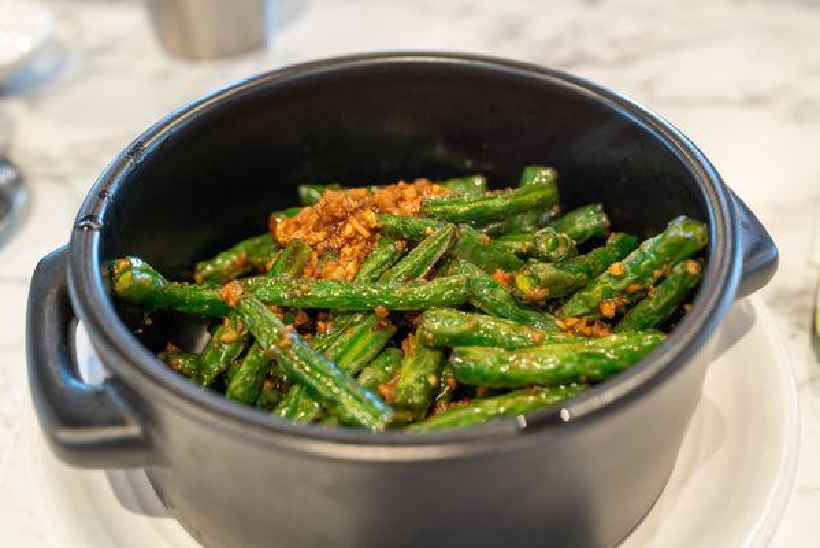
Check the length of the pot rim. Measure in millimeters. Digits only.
156

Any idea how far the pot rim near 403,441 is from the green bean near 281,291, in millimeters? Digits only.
91

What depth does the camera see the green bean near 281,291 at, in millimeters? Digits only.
341

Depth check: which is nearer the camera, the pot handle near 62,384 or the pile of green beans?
pot handle

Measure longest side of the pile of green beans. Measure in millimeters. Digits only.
160

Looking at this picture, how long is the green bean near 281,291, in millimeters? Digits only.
99

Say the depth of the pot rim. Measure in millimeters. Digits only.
263

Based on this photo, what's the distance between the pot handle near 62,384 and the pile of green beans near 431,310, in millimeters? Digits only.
101

